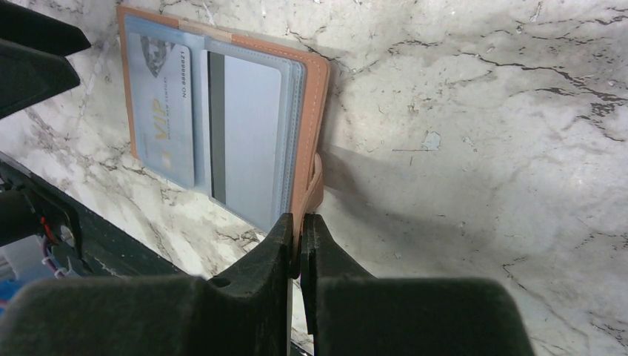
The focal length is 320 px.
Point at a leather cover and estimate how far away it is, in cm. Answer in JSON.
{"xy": [308, 170], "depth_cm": 15.3}
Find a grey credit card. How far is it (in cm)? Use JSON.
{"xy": [160, 62], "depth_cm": 18.1}
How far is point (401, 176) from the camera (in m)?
0.141
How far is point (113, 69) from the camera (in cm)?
23.0
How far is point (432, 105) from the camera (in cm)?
12.5
